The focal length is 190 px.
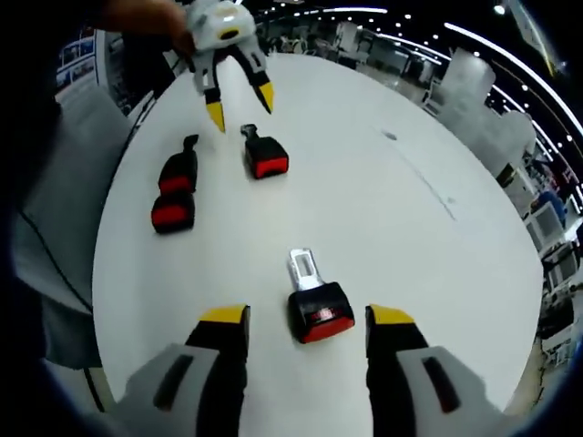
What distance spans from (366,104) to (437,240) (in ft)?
1.651

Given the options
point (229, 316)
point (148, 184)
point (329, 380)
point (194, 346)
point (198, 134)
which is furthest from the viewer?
point (198, 134)

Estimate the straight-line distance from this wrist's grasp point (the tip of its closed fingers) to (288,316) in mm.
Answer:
46

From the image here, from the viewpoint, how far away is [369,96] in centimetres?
59.8

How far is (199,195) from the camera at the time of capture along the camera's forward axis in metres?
0.226

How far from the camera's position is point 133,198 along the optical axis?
0.680 feet

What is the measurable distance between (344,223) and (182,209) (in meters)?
0.186

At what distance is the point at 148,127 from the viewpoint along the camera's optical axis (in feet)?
1.055

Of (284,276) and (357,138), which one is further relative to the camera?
(357,138)

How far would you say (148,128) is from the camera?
31.7 cm

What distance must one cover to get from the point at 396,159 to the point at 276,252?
1.003 feet

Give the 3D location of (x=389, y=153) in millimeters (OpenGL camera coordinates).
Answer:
(188, 142, -346)

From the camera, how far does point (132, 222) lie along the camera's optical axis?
0.187m

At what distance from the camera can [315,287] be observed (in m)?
0.172

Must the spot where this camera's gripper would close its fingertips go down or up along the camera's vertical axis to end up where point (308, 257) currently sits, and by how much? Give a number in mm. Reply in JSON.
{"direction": "up", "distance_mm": 27}

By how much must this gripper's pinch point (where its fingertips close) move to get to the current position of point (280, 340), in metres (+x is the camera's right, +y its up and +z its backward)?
(-0.020, -0.043, -0.024)

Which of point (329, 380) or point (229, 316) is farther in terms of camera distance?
point (329, 380)

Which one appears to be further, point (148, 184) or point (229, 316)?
point (148, 184)

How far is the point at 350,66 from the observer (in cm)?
364.3

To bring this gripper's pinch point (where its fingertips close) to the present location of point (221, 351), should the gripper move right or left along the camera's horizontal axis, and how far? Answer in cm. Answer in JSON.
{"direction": "left", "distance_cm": 3.5}

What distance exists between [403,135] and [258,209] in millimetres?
443

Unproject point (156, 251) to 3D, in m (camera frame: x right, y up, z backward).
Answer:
(-0.160, -0.033, -0.174)

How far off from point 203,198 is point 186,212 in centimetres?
5.0

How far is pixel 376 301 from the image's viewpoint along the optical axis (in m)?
0.179

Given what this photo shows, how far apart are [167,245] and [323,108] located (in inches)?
17.81

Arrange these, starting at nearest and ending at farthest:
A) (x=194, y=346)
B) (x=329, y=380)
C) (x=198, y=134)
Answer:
(x=194, y=346) → (x=329, y=380) → (x=198, y=134)

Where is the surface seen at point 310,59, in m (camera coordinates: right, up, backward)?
(0.092, 1.220, -1.056)
